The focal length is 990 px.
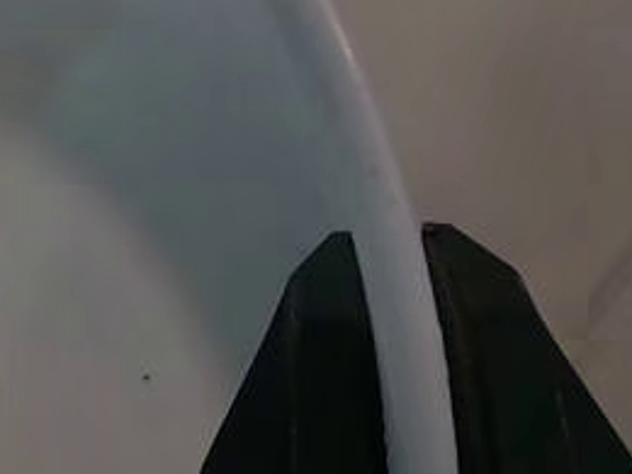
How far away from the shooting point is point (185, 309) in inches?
5.79

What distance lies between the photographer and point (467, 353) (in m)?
0.078

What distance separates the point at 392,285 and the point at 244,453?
0.016 m

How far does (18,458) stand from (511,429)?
0.095 metres

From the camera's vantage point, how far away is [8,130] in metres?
0.137

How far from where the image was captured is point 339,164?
74 mm

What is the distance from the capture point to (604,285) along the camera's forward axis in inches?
31.75

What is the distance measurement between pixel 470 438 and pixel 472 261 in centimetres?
2.2

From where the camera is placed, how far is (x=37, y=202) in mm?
138

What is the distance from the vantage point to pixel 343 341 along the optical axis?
77 mm

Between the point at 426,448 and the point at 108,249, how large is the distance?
0.079m

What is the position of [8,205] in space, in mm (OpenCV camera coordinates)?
(-44, -5, 140)

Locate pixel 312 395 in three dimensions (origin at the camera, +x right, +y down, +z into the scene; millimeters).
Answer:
(0, 11, 72)

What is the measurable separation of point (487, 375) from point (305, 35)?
0.029 m

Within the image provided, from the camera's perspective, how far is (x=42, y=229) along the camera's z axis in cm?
13.9

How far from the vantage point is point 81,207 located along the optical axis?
0.136m

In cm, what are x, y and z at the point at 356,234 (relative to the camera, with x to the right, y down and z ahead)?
(0.3, 0.0, 7.5)
